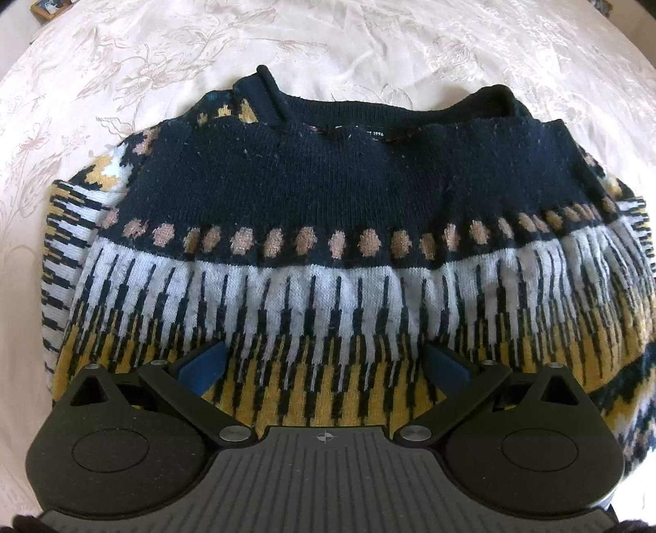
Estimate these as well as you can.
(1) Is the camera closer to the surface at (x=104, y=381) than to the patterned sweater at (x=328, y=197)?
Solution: Yes
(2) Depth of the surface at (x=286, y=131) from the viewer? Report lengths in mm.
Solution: 151
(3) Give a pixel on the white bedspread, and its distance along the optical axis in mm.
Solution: (x=369, y=45), 208 millimeters
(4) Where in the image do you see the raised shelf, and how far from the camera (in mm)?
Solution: Raised shelf not visible
